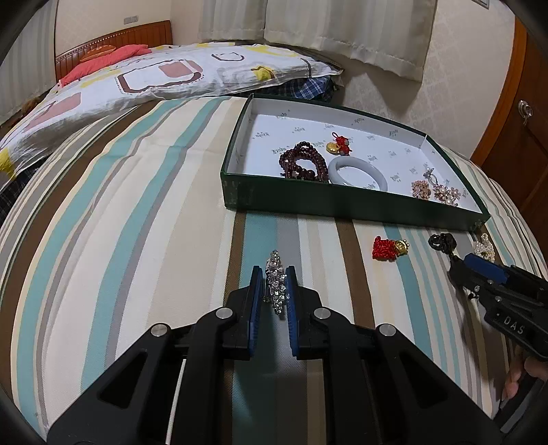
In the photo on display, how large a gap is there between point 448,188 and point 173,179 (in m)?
0.38

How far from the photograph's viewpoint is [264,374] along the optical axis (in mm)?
94

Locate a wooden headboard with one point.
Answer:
(113,41)

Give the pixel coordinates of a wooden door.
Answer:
(521, 129)

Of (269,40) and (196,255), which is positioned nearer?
(196,255)

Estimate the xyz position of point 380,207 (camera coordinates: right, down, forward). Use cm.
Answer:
(9.0, -1.1, 16.4)

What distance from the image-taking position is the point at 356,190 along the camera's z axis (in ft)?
0.49

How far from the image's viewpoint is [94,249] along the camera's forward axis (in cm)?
12.3

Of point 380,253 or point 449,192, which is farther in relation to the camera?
point 449,192

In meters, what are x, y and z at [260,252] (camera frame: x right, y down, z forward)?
(-0.010, 0.022, 0.146)

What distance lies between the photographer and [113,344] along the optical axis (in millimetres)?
85

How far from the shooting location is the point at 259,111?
0.973ft

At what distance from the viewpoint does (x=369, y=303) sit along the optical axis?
5.02 inches

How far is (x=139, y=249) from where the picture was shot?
0.13 meters

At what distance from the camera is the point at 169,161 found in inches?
7.92

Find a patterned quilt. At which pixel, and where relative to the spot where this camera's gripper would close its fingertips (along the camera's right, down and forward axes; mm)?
[144, 78], offset (-364, -432, 275)

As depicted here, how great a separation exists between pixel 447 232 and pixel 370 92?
87.9cm

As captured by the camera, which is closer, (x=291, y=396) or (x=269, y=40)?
(x=291, y=396)

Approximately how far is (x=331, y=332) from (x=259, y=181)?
0.11m

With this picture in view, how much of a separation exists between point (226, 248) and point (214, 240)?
0.038ft
